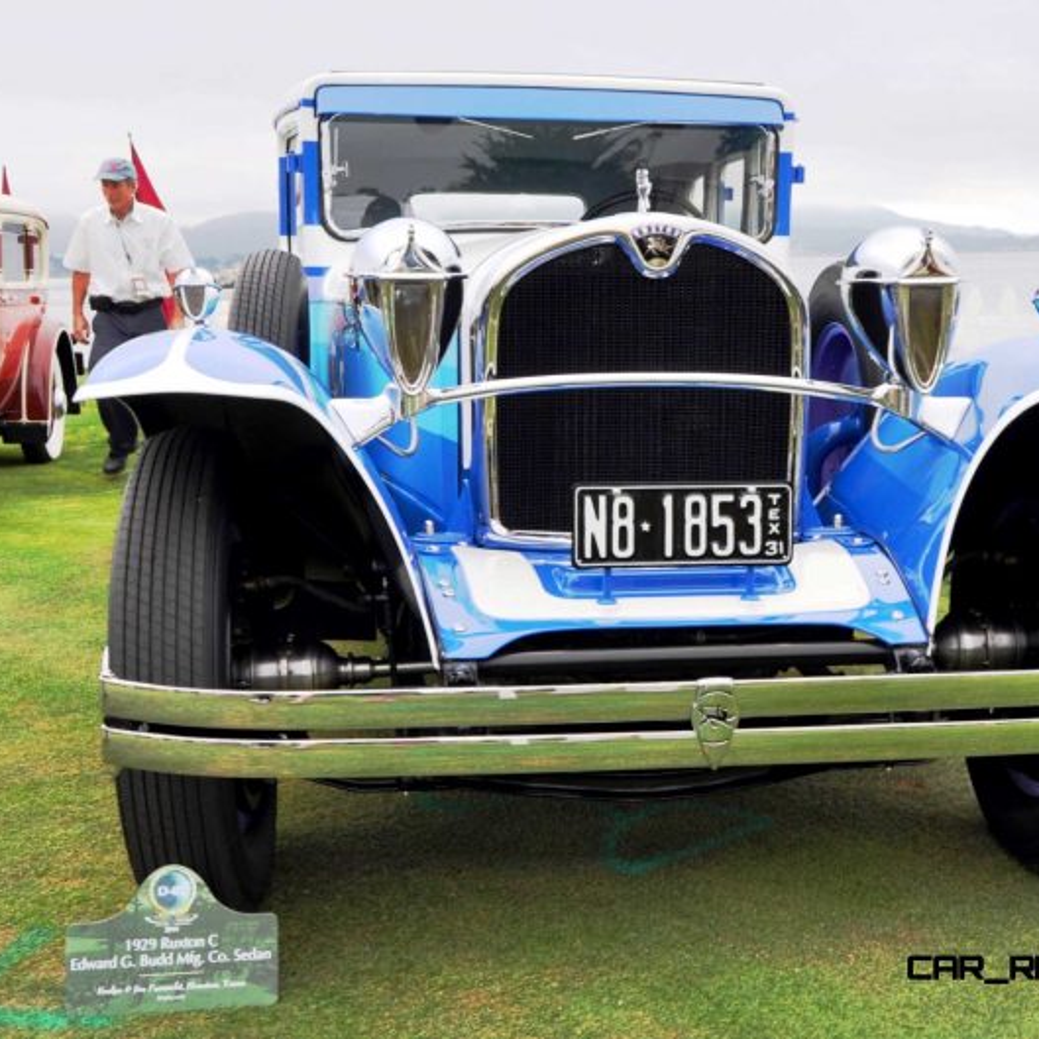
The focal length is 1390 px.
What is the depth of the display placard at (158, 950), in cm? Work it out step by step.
Opposite edges: (63, 942), (278, 940)
True size ≈ 36.0 cm
Apparent size = √((278 - 63)² + (942 - 940)²) = 215 px
Distance from the camera = focal length × true size / apparent size = 1390 × 36.0 / 215 = 232.7 cm
